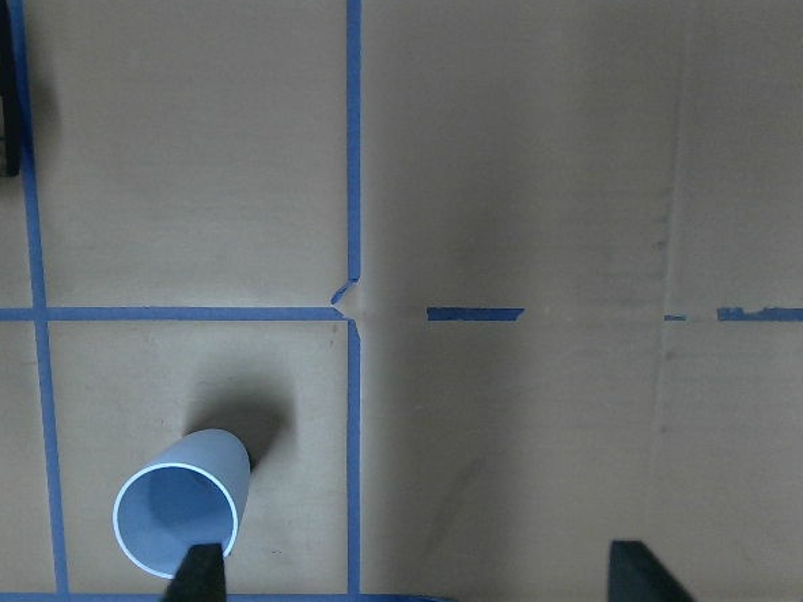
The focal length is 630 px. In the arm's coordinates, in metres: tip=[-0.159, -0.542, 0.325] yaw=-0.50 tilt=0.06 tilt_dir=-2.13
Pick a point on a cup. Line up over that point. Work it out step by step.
Cup: pixel (185, 499)
Where the gripper would land: (389, 328)
Gap right in the image: about -0.156 m
Gap up in the image: about -0.125 m
Image right, in the arm's axes = (cos(yaw), sin(yaw)) = (cos(-0.50), sin(-0.50)) = (0.878, -0.479)
Image up, in the arm's axes = (-sin(yaw), cos(yaw)) = (0.479, 0.878)
Move = gap right * image right + gap up * image up = -0.156 * (0.878, -0.479) + (-0.125) * (0.479, 0.878) = (-0.197, -0.035) m
Goal = tip + move = (-0.159, -0.542) + (-0.197, -0.035) = (-0.356, -0.577) m
Length of the move = sqrt((-0.197)^2 + (-0.035)^2) = 0.200 m
Lined up to begin with (within 0.02 m)? 0.200 >= 0.02, so no
